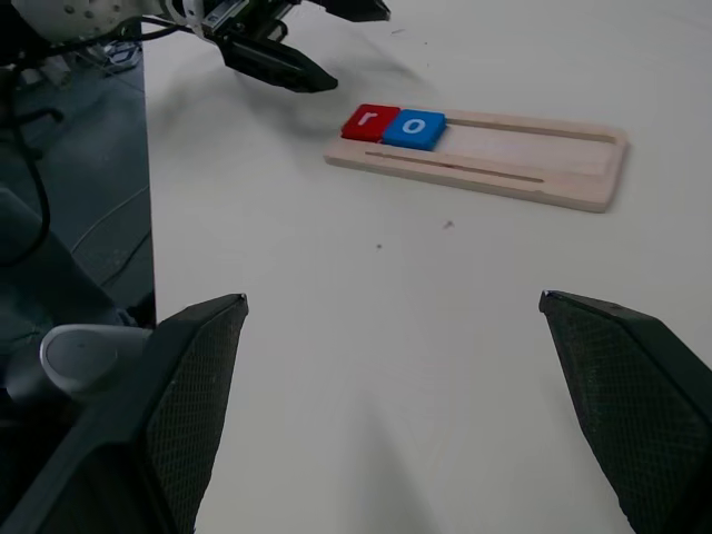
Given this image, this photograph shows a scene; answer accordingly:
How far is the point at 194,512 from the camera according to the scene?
0.229 feet

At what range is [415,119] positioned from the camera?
29.4cm

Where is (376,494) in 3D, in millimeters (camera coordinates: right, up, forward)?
(11, -91, 175)

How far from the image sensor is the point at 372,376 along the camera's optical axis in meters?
0.20

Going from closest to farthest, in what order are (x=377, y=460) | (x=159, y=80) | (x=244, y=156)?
1. (x=377, y=460)
2. (x=244, y=156)
3. (x=159, y=80)

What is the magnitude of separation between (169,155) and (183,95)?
96mm

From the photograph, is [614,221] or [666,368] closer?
[666,368]

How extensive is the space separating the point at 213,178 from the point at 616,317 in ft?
1.00

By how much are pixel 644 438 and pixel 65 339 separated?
0.44m

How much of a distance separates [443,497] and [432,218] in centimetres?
14.5

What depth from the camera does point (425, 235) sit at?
24.6cm

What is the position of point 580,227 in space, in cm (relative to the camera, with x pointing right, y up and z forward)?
(11.8, 2.1, 22.3)

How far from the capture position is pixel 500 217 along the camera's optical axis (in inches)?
9.47

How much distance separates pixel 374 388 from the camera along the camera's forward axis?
201 millimetres

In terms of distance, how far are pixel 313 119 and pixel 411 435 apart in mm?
249

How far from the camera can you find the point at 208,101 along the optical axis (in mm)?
400

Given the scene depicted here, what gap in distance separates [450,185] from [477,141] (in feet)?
0.14

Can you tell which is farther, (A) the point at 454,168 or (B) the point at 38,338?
(B) the point at 38,338

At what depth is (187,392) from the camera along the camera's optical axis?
0.07 m

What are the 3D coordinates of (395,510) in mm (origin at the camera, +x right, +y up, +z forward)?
(18, -94, 169)

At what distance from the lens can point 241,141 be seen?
1.140 ft

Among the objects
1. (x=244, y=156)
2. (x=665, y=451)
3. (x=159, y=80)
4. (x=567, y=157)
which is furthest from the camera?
(x=159, y=80)

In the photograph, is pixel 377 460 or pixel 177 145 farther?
pixel 177 145
